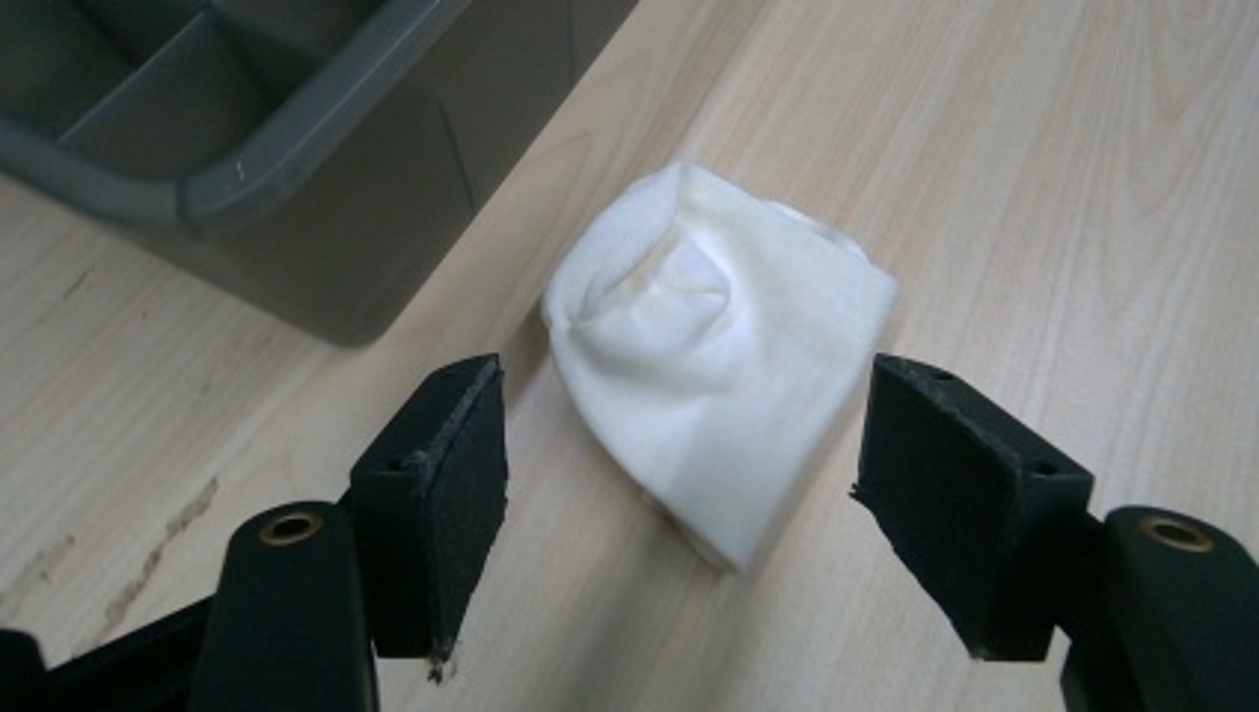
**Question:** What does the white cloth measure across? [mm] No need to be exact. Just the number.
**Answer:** 78

